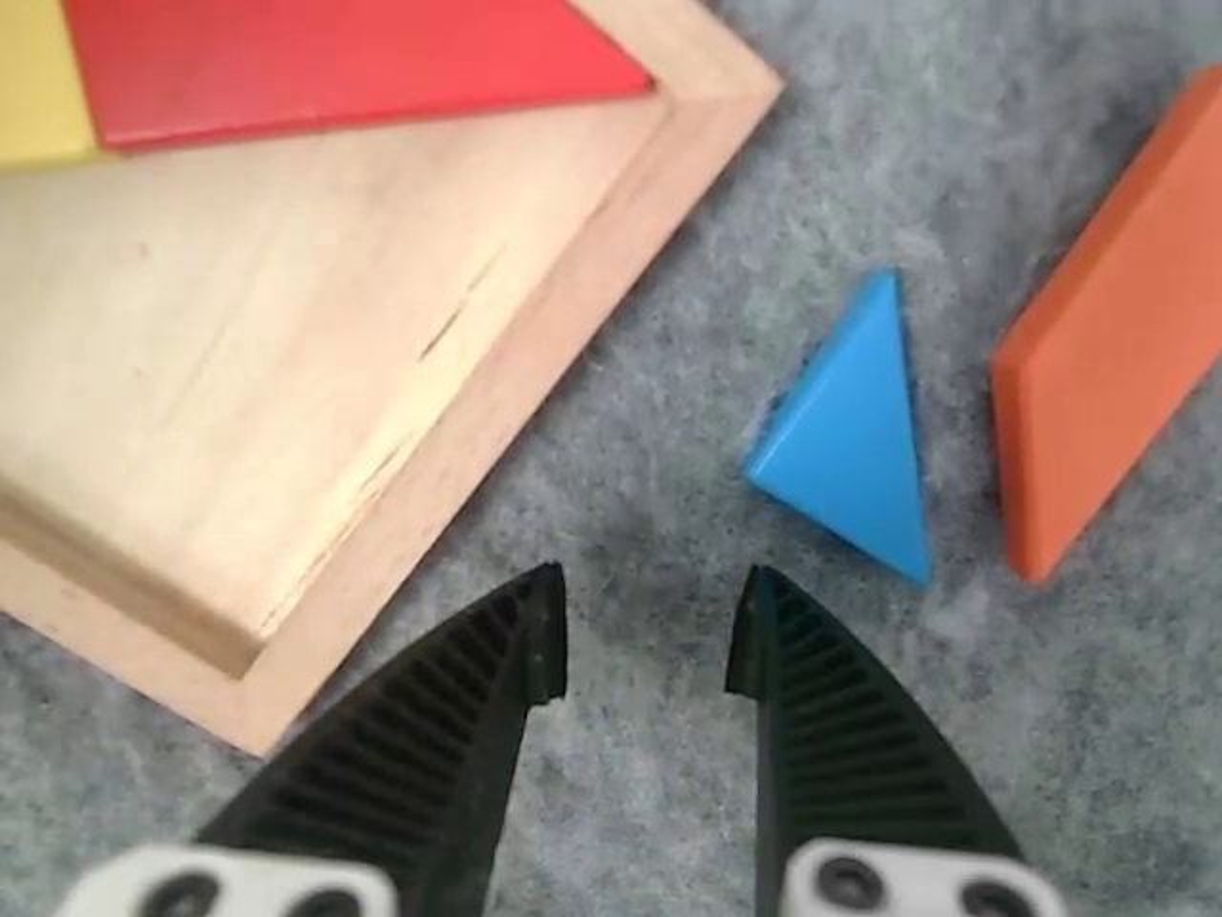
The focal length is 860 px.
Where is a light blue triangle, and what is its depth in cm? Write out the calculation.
Pixel: (854, 440)
Edge pixels: (755, 442), (917, 426)
Size in the image = √((917 − 755)² + (442 − 426)²) = 163 px
Physical size ≈ 2.3 cm
Depth = focal length × physical size ÷ size in the image = 860 × 2.3 ÷ 163 = 12.1 cm
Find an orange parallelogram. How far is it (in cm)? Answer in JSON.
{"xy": [1116, 363], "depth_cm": 12.1}
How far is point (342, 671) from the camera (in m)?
0.135
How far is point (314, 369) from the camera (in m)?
0.121
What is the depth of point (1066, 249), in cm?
12.5
